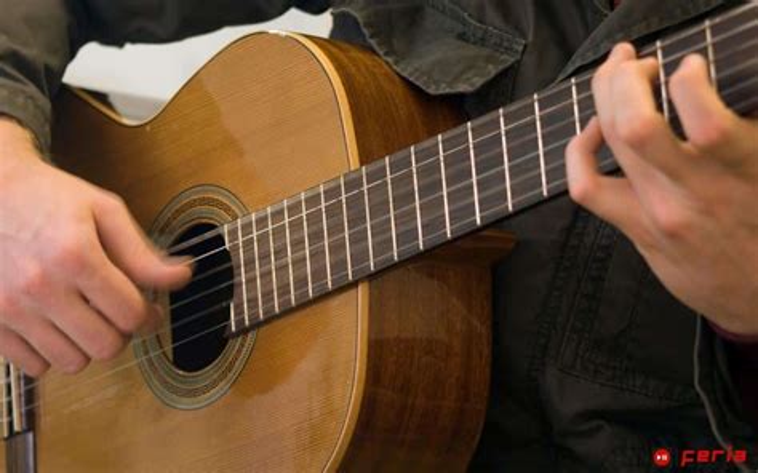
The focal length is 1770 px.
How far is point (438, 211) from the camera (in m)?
0.882
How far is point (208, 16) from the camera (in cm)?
117.7
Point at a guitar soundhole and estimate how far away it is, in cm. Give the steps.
Location: (202, 302)
Edge pixels: (194, 371), (210, 224)
Size in pixels = √((210 − 194)² + (371 − 224)²) = 148 px
Real size ≈ 8.4 cm
Depth = focal length × real size / size in pixels = 1770 × 8.4 / 148 = 100.5 cm
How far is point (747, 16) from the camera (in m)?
0.760
